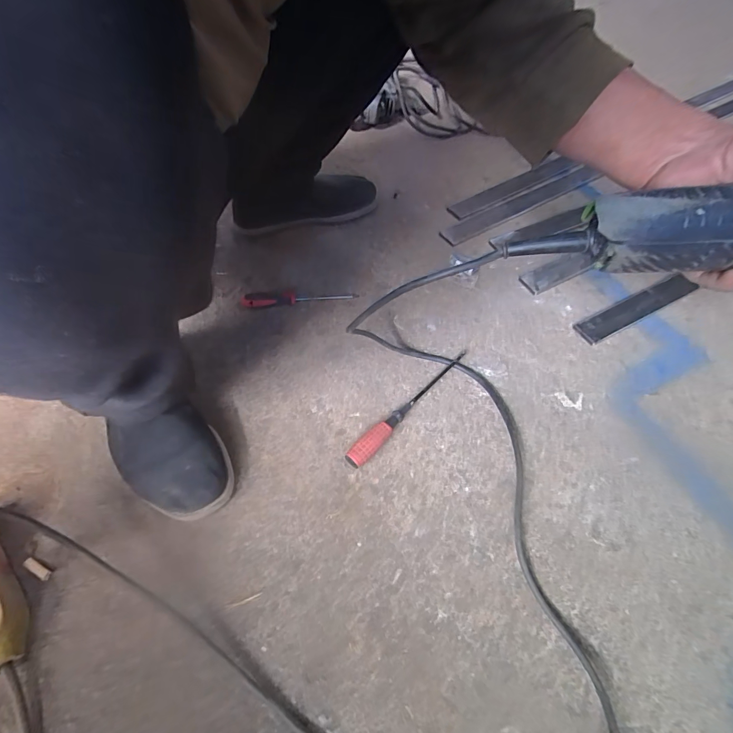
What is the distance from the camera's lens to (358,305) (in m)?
0.593

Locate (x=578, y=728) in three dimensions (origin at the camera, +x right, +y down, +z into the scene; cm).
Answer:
(18.9, 32.4, 32.9)

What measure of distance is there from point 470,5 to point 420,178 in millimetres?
506

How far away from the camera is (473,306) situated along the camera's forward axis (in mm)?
598

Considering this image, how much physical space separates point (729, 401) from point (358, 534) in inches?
21.45

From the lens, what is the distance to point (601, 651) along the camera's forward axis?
360mm

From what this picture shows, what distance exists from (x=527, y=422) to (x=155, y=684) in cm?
48.6

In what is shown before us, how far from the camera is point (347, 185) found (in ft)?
2.267

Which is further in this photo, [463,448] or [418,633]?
[463,448]

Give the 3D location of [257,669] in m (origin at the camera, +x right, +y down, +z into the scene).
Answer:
(-0.103, 0.287, 0.348)

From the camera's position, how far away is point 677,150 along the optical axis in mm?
286

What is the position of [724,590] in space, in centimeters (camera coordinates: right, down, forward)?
(37.9, 23.7, 39.5)

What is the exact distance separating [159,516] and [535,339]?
21.50 inches

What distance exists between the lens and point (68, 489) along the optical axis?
0.446 meters

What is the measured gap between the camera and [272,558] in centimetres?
40.0

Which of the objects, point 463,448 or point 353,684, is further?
point 463,448

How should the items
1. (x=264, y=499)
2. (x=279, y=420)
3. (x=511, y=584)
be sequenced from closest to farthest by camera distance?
(x=511, y=584) < (x=264, y=499) < (x=279, y=420)

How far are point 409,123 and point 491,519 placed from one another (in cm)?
91.0

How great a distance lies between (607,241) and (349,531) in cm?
36.2

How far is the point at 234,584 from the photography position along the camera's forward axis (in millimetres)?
389

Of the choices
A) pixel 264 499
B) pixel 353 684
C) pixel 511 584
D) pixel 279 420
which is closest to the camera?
pixel 353 684

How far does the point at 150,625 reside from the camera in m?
0.366
